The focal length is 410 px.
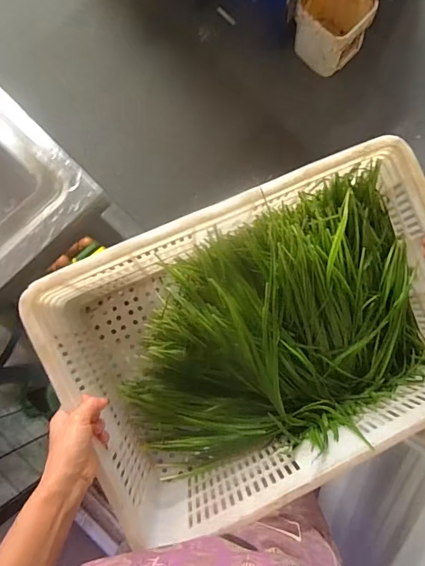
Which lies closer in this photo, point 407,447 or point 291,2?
point 407,447

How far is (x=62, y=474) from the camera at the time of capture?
0.468 m

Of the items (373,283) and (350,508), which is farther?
(350,508)

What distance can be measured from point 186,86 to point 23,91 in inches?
25.35

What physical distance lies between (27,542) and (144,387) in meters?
0.332

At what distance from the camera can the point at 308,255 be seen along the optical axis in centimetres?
59.4

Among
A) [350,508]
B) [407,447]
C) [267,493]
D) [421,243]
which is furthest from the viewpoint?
[350,508]

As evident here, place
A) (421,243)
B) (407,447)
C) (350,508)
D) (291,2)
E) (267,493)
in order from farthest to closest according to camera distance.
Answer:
1. (291,2)
2. (350,508)
3. (407,447)
4. (421,243)
5. (267,493)

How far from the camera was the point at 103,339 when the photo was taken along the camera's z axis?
767 millimetres

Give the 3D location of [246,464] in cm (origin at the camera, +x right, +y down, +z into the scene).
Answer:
(5.9, 31.2, 68.0)

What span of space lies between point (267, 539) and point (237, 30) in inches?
61.95

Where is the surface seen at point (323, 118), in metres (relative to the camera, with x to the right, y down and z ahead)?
(0.431, -0.630, 1.583)

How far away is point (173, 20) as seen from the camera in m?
1.565

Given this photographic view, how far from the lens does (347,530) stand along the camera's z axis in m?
0.951

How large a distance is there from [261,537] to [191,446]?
262mm

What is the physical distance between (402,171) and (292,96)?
43.54 inches

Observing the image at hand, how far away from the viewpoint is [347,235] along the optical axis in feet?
2.144

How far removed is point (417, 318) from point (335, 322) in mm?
219

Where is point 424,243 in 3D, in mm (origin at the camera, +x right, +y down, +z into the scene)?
(348, -64, 646)

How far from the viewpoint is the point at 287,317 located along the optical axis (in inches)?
24.95

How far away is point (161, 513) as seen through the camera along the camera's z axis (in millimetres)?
642

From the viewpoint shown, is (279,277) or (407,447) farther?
(407,447)

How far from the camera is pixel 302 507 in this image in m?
0.663
